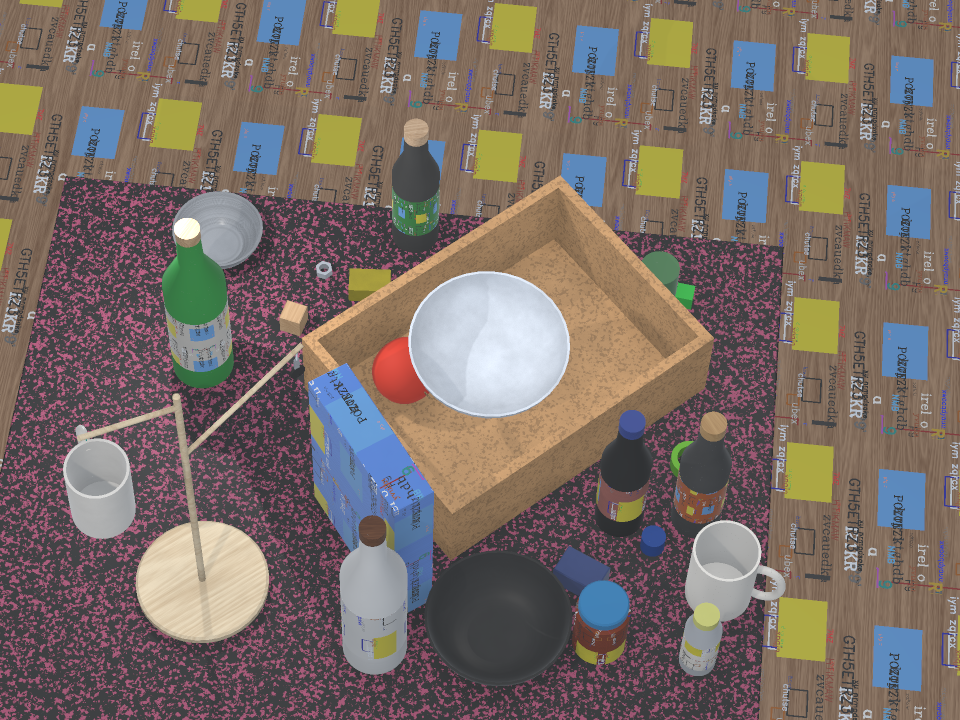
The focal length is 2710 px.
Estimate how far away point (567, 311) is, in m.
3.44
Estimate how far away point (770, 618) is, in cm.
400.9
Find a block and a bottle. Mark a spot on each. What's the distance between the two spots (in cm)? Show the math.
Block: pixel (366, 282), depth ≈ 343.3 cm
Bottle: pixel (624, 478), depth ≈ 316.2 cm
Offset in the image plane ≈ 39.1 cm
Depth offset = 343.3 - 316.2 = 27.1 cm
Straight-line distance = sqrt(offset in the image plane^2 + depth offset^2) = sqrt(39.1^2 + 27.1^2) = 47.6 cm
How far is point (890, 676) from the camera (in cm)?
396.6
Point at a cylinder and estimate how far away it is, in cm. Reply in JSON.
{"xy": [652, 540], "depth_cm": 325.4}
